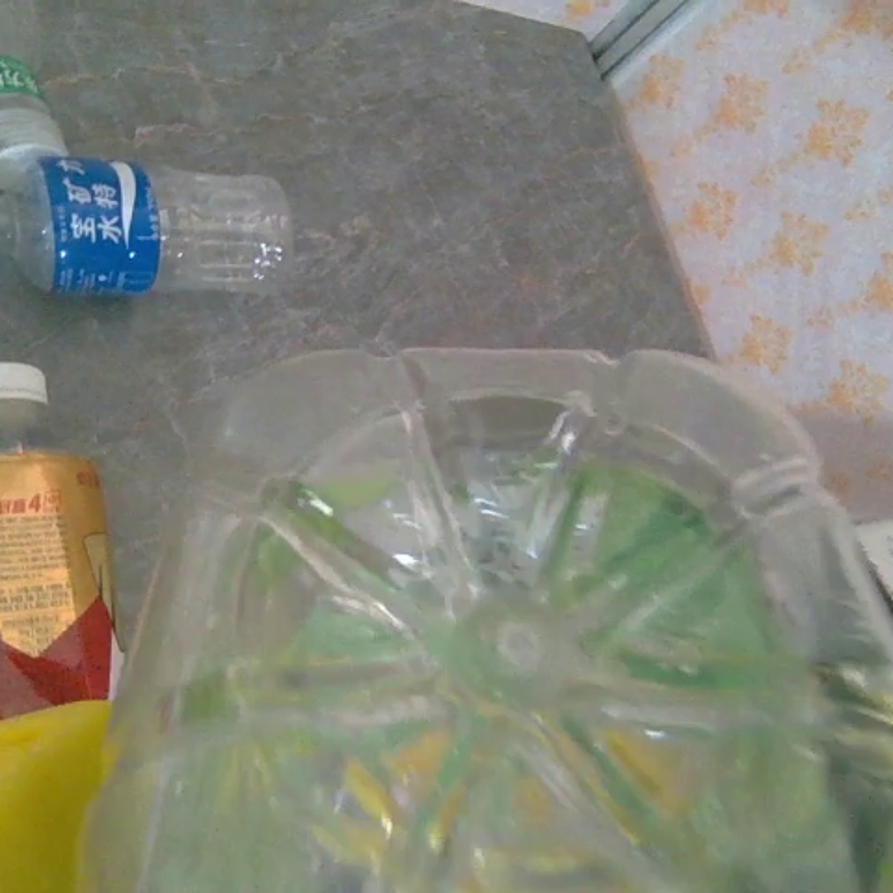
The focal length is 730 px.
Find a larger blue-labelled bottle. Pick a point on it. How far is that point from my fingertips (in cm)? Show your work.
Where the fingertips would meet: at (459, 719), depth ≈ 9.4 cm
Larger blue-labelled bottle: at (93, 227), depth ≈ 32.6 cm
Forward = object depth - fingertip depth = 32.6 - 9.4 = 23.2 cm
Right of the fingertips ≈ -16.1 cm
Down from the fingertips ≈ -13.3 cm
Straight-line distance = sqrt(forward^2 + right^2 + down^2) = sqrt(23.2^2 + (-16.1)^2 + (-13.3)^2) = 31.2 cm
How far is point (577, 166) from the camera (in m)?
0.655
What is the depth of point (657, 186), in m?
0.751
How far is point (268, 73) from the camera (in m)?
0.485
